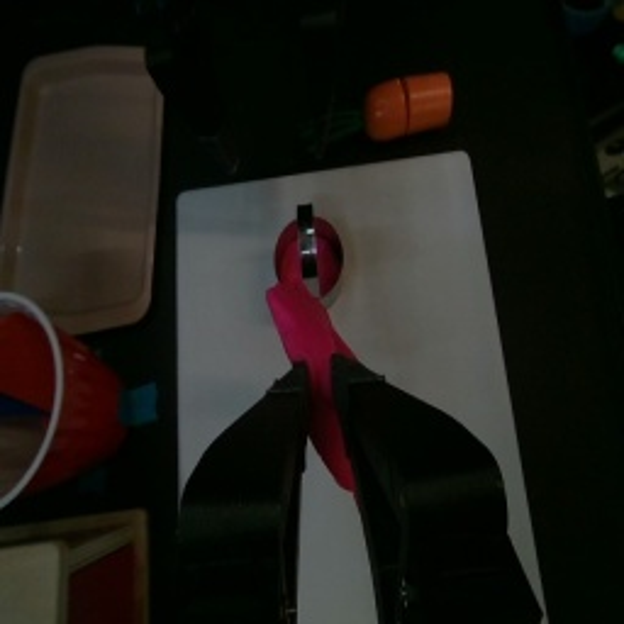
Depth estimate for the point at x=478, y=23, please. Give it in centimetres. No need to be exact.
35
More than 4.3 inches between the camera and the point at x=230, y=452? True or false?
False.
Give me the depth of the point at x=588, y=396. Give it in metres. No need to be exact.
0.30
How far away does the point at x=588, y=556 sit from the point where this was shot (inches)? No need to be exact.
11
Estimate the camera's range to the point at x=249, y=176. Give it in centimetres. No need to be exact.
34
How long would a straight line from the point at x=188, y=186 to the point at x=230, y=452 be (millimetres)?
291
